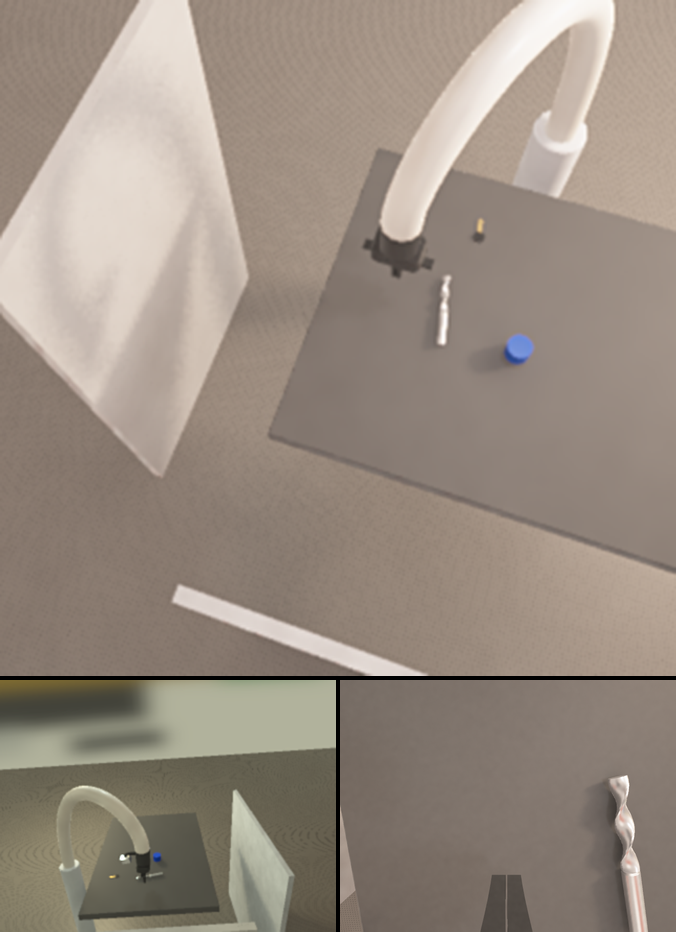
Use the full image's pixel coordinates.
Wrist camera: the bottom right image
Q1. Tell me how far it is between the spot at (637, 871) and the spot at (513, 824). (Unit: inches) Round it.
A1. 3 inches

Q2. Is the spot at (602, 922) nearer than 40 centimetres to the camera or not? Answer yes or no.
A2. yes

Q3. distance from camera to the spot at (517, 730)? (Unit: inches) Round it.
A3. 6 inches

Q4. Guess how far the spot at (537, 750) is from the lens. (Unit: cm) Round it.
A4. 15 centimetres

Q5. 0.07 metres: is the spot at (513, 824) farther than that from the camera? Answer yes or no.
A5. yes

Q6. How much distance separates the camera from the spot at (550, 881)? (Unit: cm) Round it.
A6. 17 centimetres

